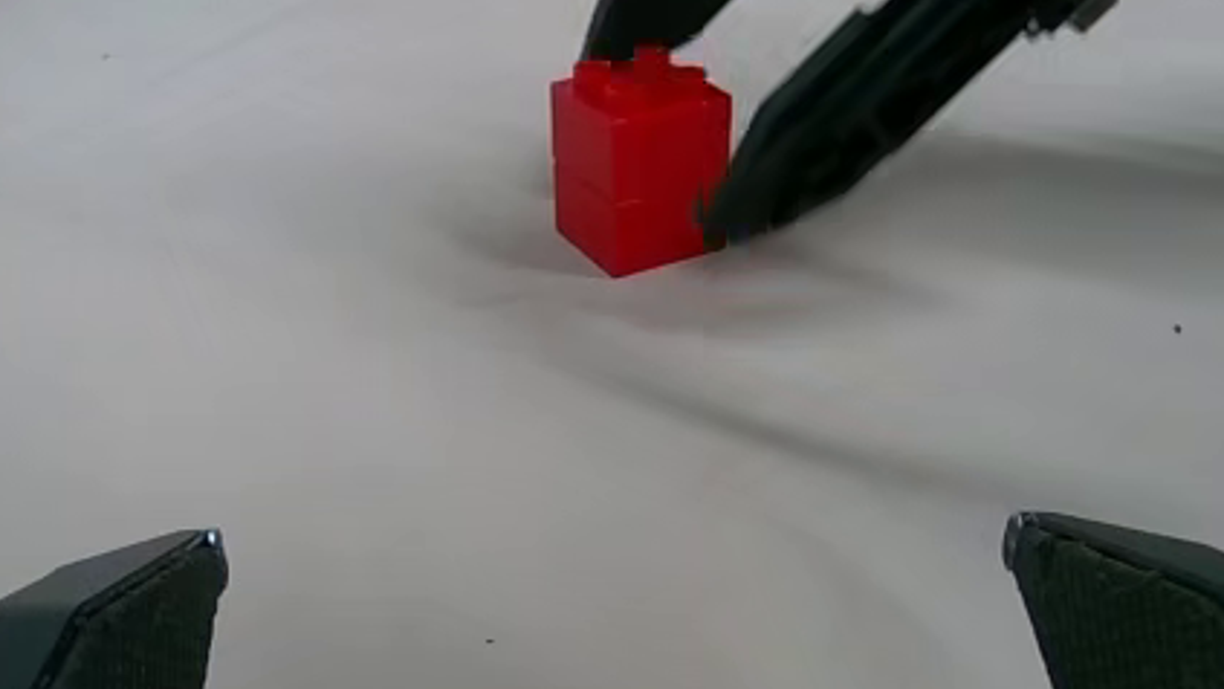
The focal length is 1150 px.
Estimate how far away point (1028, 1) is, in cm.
22.2
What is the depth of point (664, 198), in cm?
25.7
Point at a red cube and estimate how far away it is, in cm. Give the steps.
Position in the image: (635, 160)
Endpoints: (642, 47), (642, 270)
Size in pixels = 270 - 47 = 223 px
Real size: about 5.1 cm
Depth = focal length * real size / size in pixels = 1150 * 5.1 / 223 = 26.3 cm
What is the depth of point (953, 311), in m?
0.241
